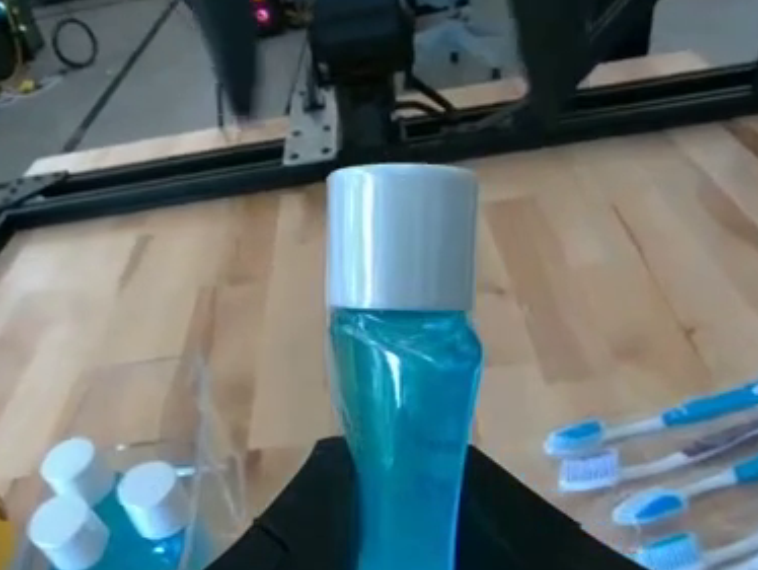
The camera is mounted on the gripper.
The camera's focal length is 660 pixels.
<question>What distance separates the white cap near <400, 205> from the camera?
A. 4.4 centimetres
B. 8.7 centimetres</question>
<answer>B</answer>
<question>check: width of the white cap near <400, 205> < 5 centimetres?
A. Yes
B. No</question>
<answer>A</answer>
